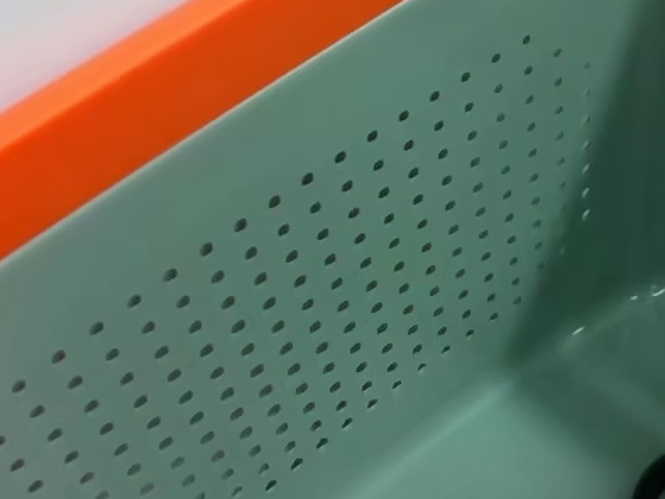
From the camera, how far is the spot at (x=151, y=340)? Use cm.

24.6 centimetres

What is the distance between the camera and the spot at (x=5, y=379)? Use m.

0.224 metres

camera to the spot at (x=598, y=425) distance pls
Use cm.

34.6 centimetres

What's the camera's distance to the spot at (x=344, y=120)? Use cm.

24.7 centimetres

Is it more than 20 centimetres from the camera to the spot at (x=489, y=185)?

yes

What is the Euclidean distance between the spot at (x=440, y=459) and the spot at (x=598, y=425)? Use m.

0.055 metres

